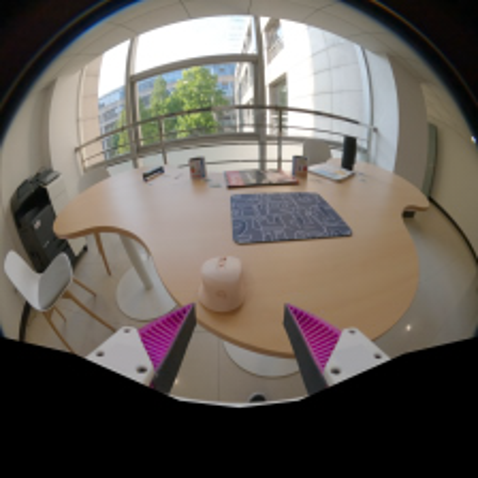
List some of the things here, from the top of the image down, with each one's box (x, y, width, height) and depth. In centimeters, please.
black cylindrical speaker: [341, 137, 15, 34]; 86.4 cm
white chair: [303, 139, 28, 27]; 155.7 cm
mug: [190, 156, 17, 21]; 72.7 cm
mug: [292, 156, 15, 21]; 71.5 cm
magazine: [307, 162, 47, 19]; 78.7 cm
white chair: [79, 166, 32, 109]; 124.2 cm
magazine: [224, 169, 75, 19]; 71.5 cm
dark blue patterned mat: [230, 192, 122, 51]; 47.3 cm

